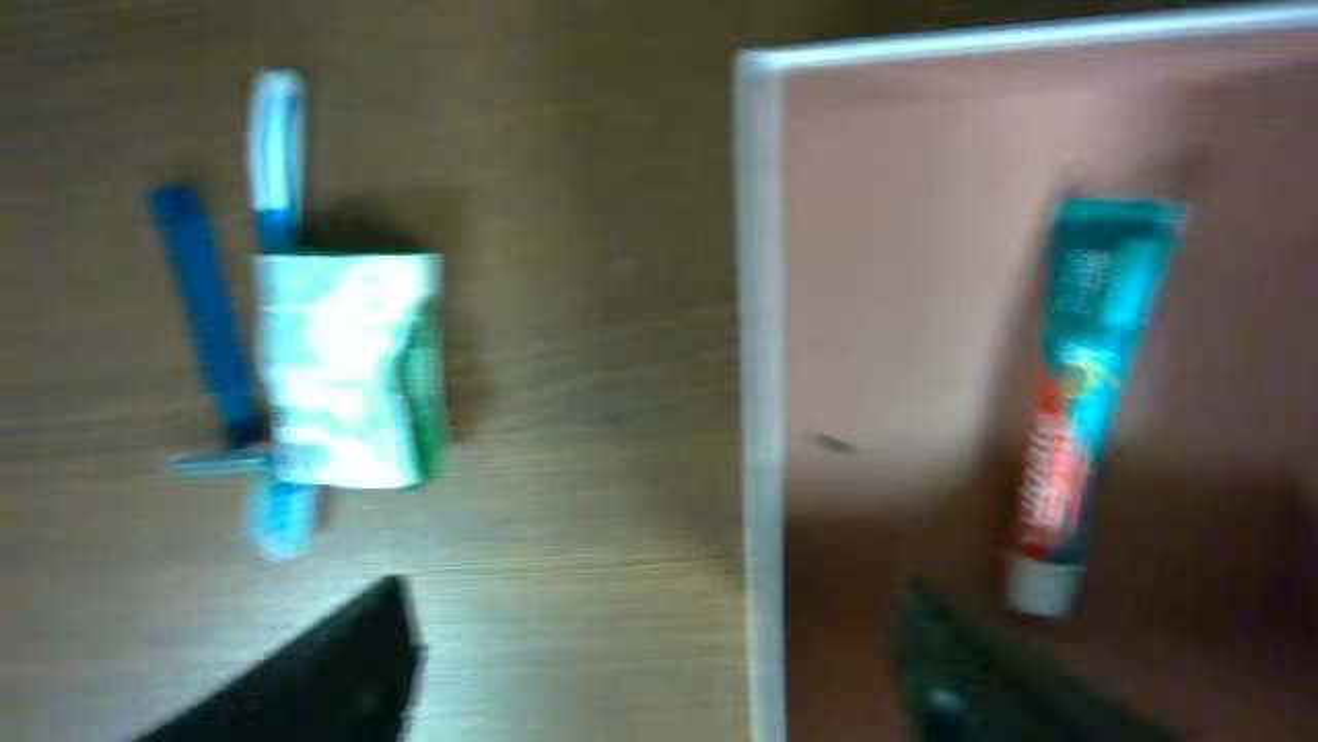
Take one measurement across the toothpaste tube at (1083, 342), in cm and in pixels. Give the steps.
True size ≈ 15.0 cm
Endpoints: (1009, 604), (1124, 201)
Apparent size = sqrt((1124 - 1009)^2 + (604 - 201)^2) = 419 px
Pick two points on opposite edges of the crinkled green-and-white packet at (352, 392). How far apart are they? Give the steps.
True size ≈ 8.3 cm
Endpoints: (352, 254), (352, 487)
Apparent size = 487 - 254 = 233 px
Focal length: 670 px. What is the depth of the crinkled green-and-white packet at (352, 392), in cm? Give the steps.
Distance from the camera = focal length * true size / apparent size = 670 * 8.3 / 233 = 23.9 cm
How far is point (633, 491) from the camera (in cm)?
26.6
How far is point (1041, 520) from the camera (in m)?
0.243
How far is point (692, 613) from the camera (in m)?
0.276
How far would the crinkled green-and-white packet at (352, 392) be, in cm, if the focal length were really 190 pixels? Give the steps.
Distance from the camera = focal length * true size / apparent size = 190 * 8.3 / 233 = 6.8 cm
